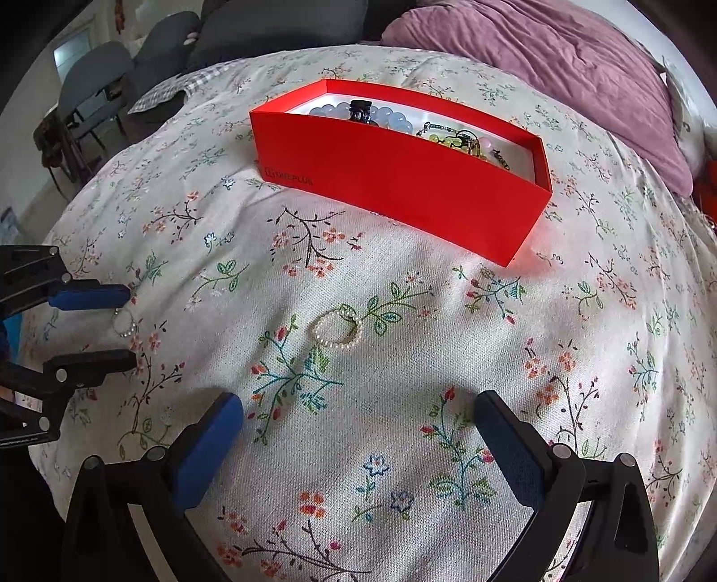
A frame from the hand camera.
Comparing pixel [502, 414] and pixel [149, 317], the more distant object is pixel [149, 317].
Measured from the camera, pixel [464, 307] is 127 mm away.
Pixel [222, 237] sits 149 mm from the camera.
